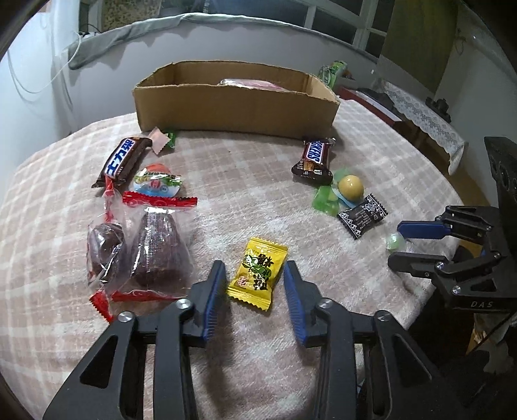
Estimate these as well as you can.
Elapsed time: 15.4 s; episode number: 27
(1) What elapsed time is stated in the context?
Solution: 15.4 s
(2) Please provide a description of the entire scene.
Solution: A table covered with a pale checked cloth holds a number of small wrapped items, including dark, yellow and clear-and-red packets, with an open cardboard box towards the back. A black gripper with blue tips reaches in from the bottom around a yellow packet, and a second black gripper is visible at the right. Pale walls and windows can be seen in the background.
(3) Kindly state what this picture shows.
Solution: The picture shows two black robotic grippers at a cloth-covered table with scattered wrapped snacks and an open cardboard box.
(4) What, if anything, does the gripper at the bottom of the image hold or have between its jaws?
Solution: A small yellow packet
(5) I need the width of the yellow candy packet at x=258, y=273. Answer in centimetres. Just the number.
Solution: 2.5
